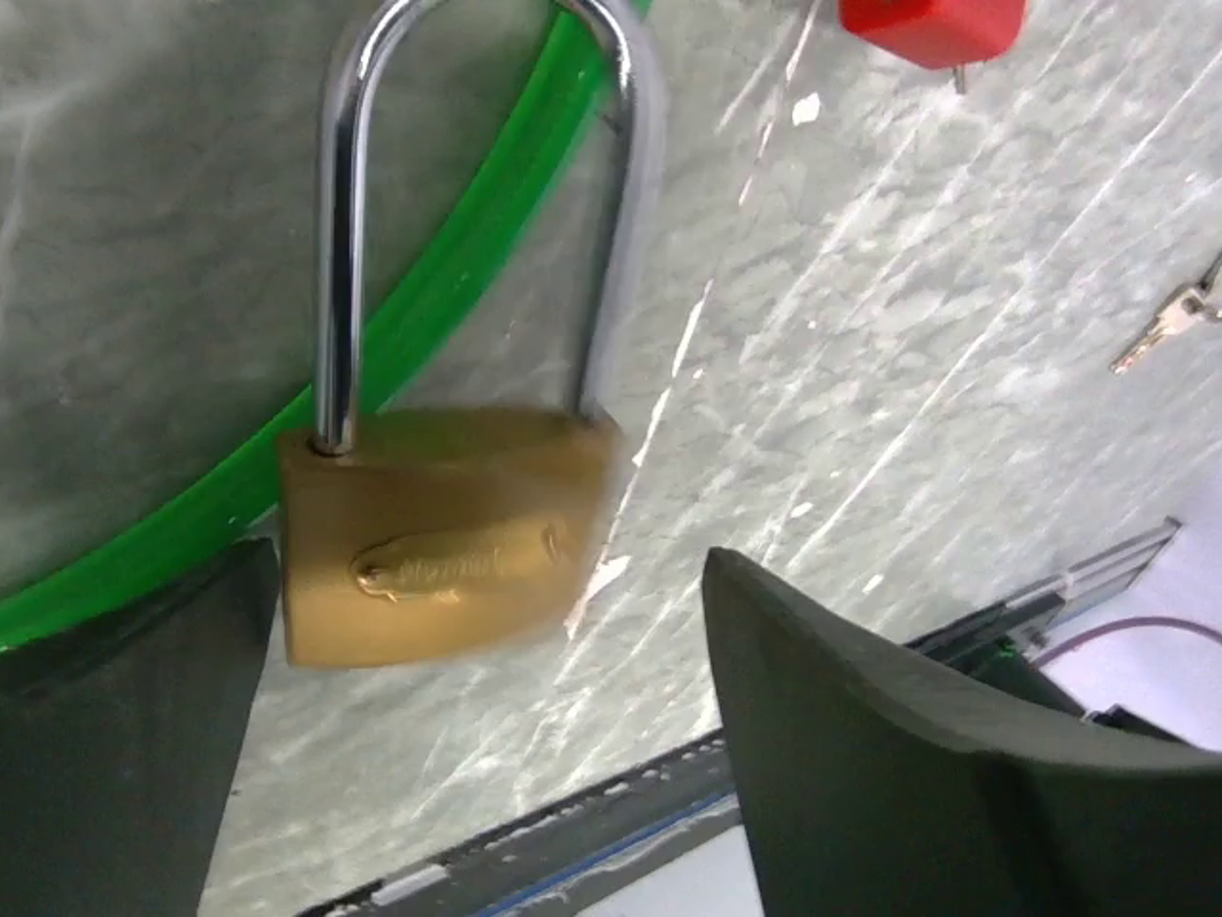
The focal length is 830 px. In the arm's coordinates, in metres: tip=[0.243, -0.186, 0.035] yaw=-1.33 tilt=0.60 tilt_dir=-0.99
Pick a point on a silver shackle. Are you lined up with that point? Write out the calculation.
Silver shackle: at (380, 37)
Going straight down, the gripper lands at: (489, 560)
Error right in the image ≈ -0.001 m
Error up in the image ≈ 0.081 m
Image right, in the arm's axes = (cos(yaw), sin(yaw)) = (cos(-1.33), sin(-1.33)) = (0.238, -0.971)
Image up, in the arm's axes = (-sin(yaw), cos(yaw)) = (0.971, 0.238)
Move = error right × image right + error up × image up = -0.001 × (0.238, -0.971) + 0.081 × (0.971, 0.238) = (0.078, 0.020) m
Goal = tip + move = (0.243, -0.186) + (0.078, 0.020) = (0.321, -0.166) m
Length of the move = √(0.078² + 0.020²) = 0.081 m
Lined up (within 0.02 m)? 0.081 ≥ 0.02, so no
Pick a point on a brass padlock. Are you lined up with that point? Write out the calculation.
Brass padlock: at (443, 501)
Going straight down, the gripper lands at: (489, 560)
Error right in the image ≈ -0.006 m
Error up in the image ≈ 0.016 m
Image right, in the arm's axes = (cos(yaw), sin(yaw)) = (cos(-1.33), sin(-1.33)) = (0.238, -0.971)
Image up, in the arm's axes = (-sin(yaw), cos(yaw)) = (0.971, 0.238)
Move = error right × image right + error up × image up = -0.006 × (0.238, -0.971) + 0.016 × (0.971, 0.238) = (0.014, 0.010) m
Goal = tip + move = (0.243, -0.186) + (0.014, 0.010) = (0.257, -0.176) m
Length of the move = √(0.014² + 0.010²) = 0.017 m
Lined up (within 0.02 m)? 0.017 < 0.02, so yes
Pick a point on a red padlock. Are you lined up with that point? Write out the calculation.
Red padlock: at (932, 46)
Going straight down, the gripper lands at: (489, 560)
Error right in the image ≈ 0.087 m
Error up in the image ≈ 0.075 m
Image right, in the arm's axes = (cos(yaw), sin(yaw)) = (cos(-1.33), sin(-1.33)) = (0.238, -0.971)
Image up, in the arm's axes = (-sin(yaw), cos(yaw)) = (0.971, 0.238)
Move = error right × image right + error up × image up = 0.087 × (0.238, -0.971) + 0.075 × (0.971, 0.238) = (0.094, -0.067) m
Goal = tip + move = (0.243, -0.186) + (0.094, -0.067) = (0.337, -0.253) m
Length of the move = √(0.094² + (-0.067)²) = 0.115 m
Lined up (within 0.02 m)? 0.115 ≥ 0.02, so no
